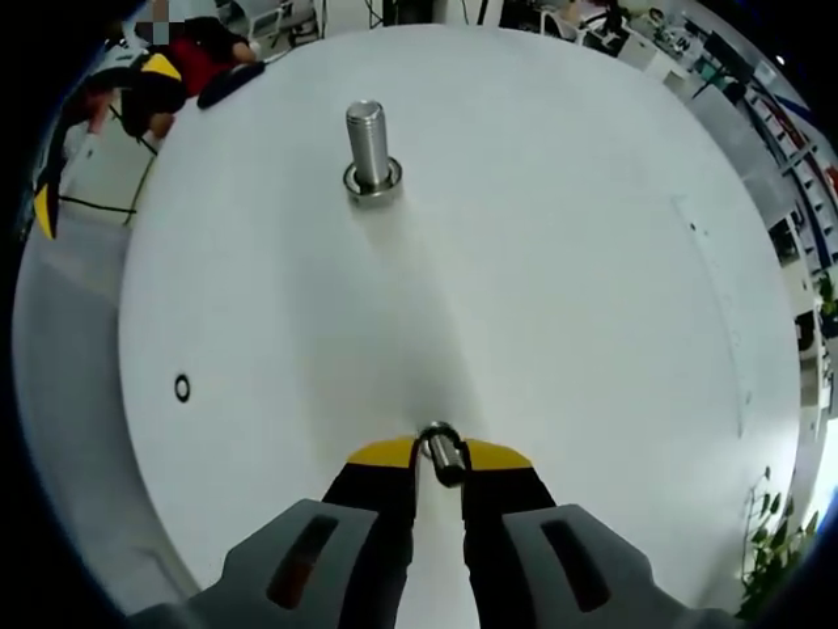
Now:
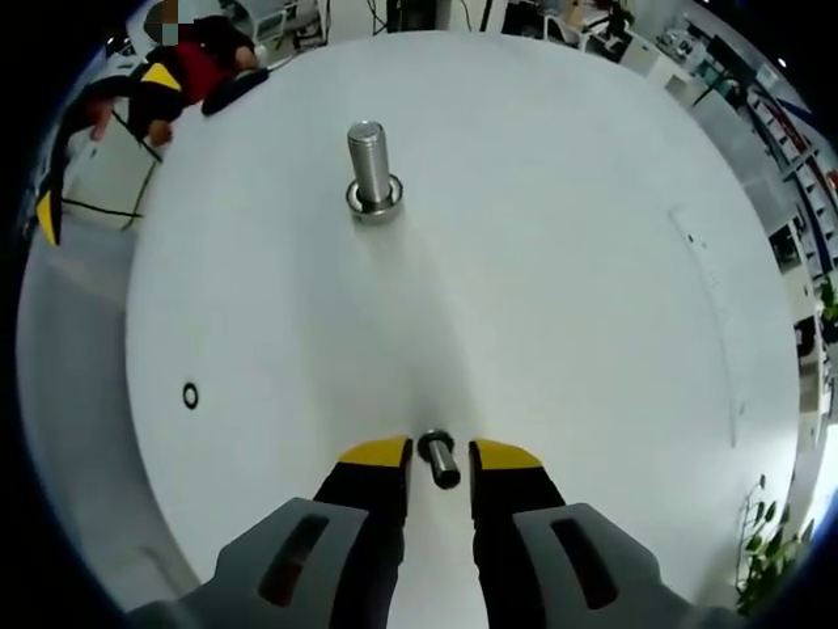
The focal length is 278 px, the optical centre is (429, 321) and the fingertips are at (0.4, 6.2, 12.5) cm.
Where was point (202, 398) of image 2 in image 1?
[194, 391]
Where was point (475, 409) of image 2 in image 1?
[476, 405]
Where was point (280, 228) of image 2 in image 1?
[275, 215]
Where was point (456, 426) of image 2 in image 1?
[457, 422]
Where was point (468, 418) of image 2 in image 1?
[469, 415]
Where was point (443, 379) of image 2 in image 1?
[443, 373]
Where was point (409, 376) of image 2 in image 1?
[406, 370]
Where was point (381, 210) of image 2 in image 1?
[380, 191]
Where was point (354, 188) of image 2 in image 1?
[351, 170]
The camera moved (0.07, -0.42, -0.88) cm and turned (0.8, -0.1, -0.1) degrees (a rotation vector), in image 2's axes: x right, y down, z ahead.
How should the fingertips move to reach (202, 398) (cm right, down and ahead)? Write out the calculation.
In image 1: (194, 391)
Lens distortion: too large to triangulate
Depth by eye ≈ 13.6 cm
Right of the camera ≈ -15.3 cm
Down from the camera ≈ 5.2 cm
From the fingertips = (right, down, depth) - fingertips = (-15.3, 5.2, 13.6) - (0.4, 6.2, 12.5) = (-15.7, -1.0, 1.1) cm
Is that point where the fingertips would close? no
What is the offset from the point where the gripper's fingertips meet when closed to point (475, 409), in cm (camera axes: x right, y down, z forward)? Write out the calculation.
In image 1: (476, 405)
Lens distortion: small
With the camera's turn undone = (476, 405) rotated by (-0.8, 0.1, 0.1) degrees = (477, 409)
Shift in x = 477 - 475 = 2 px, too small to triangulate
Depth by eye ≈ 14.7 cm
Right of the camera ≈ 2.6 cm
Down from the camera ≈ 4.9 cm
From the fingertips = (right, down, depth) - fingertips = (2.6, 4.9, 14.7) - (0.4, 6.2, 12.5) = (2.2, -1.3, 2.2) cm
Is that point where the fingertips would close? no
